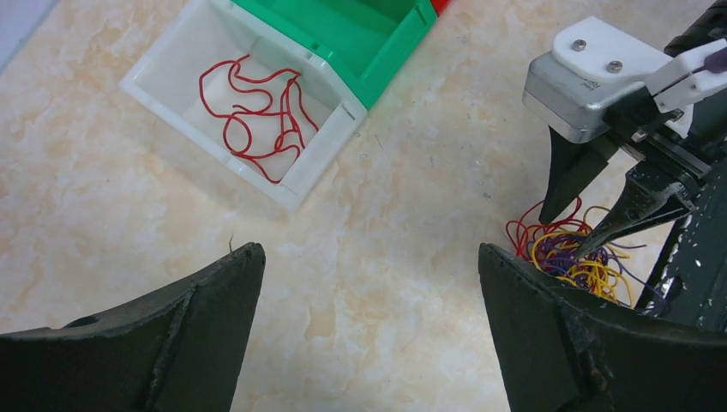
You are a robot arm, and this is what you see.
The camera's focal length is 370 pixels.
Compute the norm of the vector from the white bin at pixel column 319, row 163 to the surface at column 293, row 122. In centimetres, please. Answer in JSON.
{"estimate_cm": 6.8}

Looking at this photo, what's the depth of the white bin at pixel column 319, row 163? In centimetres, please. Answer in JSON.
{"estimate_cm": 34.3}

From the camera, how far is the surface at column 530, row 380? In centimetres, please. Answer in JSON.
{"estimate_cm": 10.1}

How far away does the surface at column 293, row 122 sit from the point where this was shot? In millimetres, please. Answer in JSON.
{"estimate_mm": 381}

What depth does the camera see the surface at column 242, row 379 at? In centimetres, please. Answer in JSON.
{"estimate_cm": 34.4}

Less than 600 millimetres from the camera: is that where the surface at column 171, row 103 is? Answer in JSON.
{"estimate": true}

